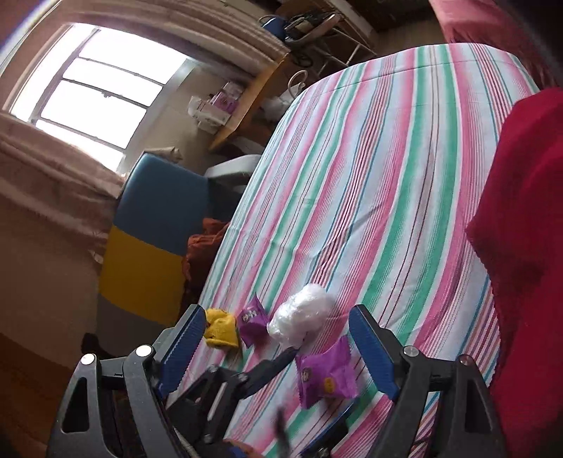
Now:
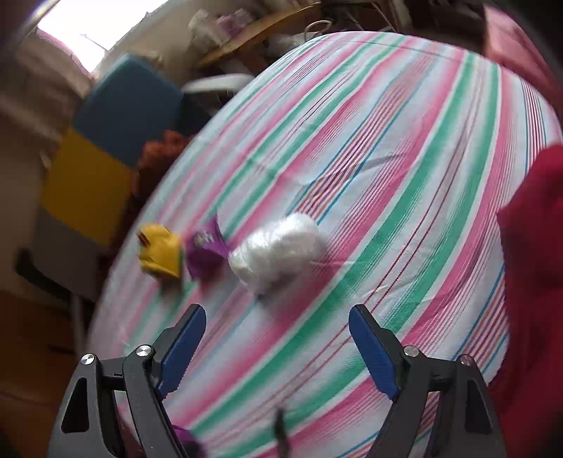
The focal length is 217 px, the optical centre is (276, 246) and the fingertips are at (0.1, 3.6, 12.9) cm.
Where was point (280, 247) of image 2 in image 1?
[296, 314]
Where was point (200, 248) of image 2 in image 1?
[247, 322]
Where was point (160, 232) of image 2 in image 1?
[218, 314]
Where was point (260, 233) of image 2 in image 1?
[283, 307]
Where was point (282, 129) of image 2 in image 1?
[290, 208]
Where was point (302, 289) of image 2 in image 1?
[323, 341]
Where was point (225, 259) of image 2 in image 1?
[268, 327]
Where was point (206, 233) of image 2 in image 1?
[250, 310]
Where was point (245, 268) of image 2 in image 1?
[278, 332]
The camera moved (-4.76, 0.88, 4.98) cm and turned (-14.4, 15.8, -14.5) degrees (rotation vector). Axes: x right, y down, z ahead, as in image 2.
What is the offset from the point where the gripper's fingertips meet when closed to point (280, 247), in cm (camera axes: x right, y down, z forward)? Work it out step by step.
Match in image 1: (296, 314)
Lens distortion: small
With the camera's turn undone = (296, 314) rotated by (14.4, -15.8, 14.5) degrees = (226, 254)
Parallax in x = 226 - 280 = -54 px
Pixels from centre = 226 - 276 = -50 px
Depth = (focal length * move right - pixels from centre * move ahead) / parallax = (217 * (-4.76) - (-50) * 4.98) / (-54) = (-1032.92 - (-249)) / (-54) = -783.92 / (-54) = 14.5 cm
Right of the camera = (x - centre x) * depth / focal length = (280 - 276) * 14.5 / 217 = 0.3 cm
Down from the camera = (y - centre y) * depth / focal length = (247 - 246) * 14.5 / 217 = 0.1 cm
From the fingertips = (right, down, depth) - fingertips = (0.3, 0.1, 14.5) - (0.1, 3.6, 12.9) = (0.2, -3.5, 1.6) cm
Is that point where the fingertips would close? no
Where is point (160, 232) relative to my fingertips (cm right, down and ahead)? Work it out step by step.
Match in image 1: (218, 314)
Lens distortion: too large to triangulate
Depth by eye ~ 25.5 cm
Right of the camera ~ -15.2 cm
Down from the camera ~ -1.9 cm
From the fingertips = (right, down, depth) - fingertips = (-15.2, -1.9, 25.5) - (0.1, 3.6, 12.9) = (-15.3, -5.5, 12.6) cm
Is that point where the fingertips would close? no
